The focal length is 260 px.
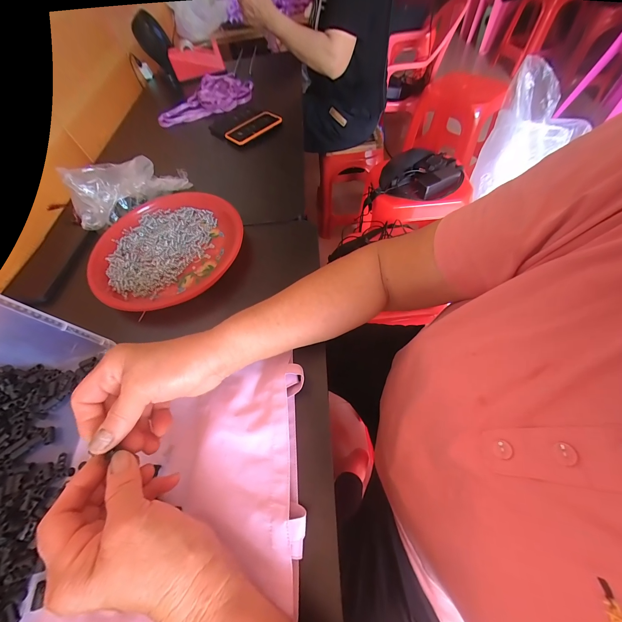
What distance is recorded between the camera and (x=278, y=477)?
25.1 cm

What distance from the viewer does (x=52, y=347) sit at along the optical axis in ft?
1.05

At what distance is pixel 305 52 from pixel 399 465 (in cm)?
95.9

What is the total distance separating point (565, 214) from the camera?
0.17 metres

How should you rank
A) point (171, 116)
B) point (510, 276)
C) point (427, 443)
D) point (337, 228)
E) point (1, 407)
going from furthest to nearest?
1. point (337, 228)
2. point (171, 116)
3. point (1, 407)
4. point (427, 443)
5. point (510, 276)

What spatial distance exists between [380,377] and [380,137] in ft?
3.17

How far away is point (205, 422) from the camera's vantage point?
0.947ft

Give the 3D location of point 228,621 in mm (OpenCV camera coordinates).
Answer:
(-52, 195, 167)

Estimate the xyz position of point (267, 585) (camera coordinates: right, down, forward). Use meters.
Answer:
(-0.036, 0.223, 0.215)

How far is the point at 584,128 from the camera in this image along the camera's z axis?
87.6 cm

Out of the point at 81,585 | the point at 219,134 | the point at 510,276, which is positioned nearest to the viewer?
the point at 81,585

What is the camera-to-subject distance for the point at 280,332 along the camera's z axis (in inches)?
10.73

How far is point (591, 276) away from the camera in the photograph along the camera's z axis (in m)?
0.16

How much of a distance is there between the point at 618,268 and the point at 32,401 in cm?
55.8

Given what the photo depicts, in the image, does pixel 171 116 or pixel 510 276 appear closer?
pixel 510 276

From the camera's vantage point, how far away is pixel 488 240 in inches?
8.55

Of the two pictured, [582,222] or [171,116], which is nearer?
[582,222]

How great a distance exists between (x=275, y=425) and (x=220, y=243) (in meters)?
0.31

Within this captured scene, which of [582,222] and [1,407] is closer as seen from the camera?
[582,222]

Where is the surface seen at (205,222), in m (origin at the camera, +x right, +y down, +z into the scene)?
(-0.182, -0.152, 0.457)

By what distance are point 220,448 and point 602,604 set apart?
0.28 meters

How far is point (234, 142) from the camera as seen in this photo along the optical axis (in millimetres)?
583

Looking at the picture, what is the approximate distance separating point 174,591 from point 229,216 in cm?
43.8
